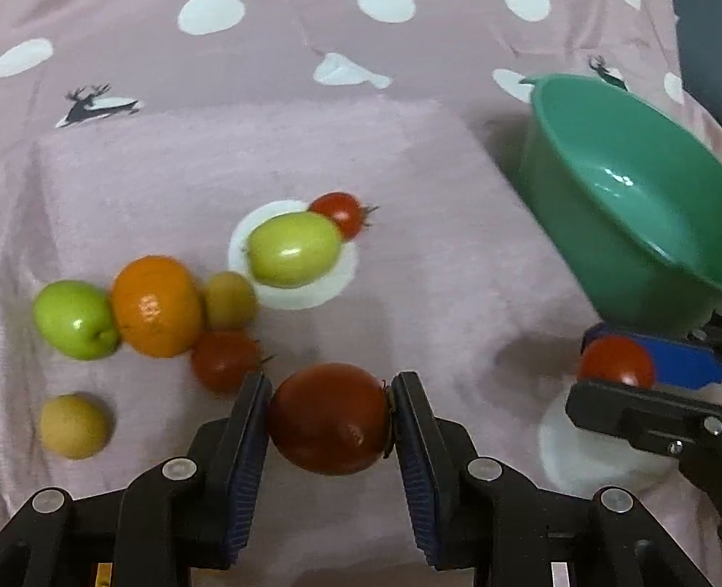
From this vantage point, how far off is the surface at (x=366, y=539)?
[A] 6 inches [B] 4 inches

[A]

Is it the case that the surface at (x=538, y=408) lies farther from the camera than the surface at (x=662, y=227)?
[A] Yes [B] No

[B]

Which sits closer to the camera, the surface at (x=517, y=100) or the surface at (x=394, y=134), in this frame?
[A] the surface at (x=394, y=134) [B] the surface at (x=517, y=100)

[A]

For this image, determine the depth of the surface at (x=67, y=277).
[A] 4 inches [B] 7 inches

[B]

What's the range from the camera to the surface at (x=335, y=14)?
[A] 16 inches [B] 35 inches

[A]

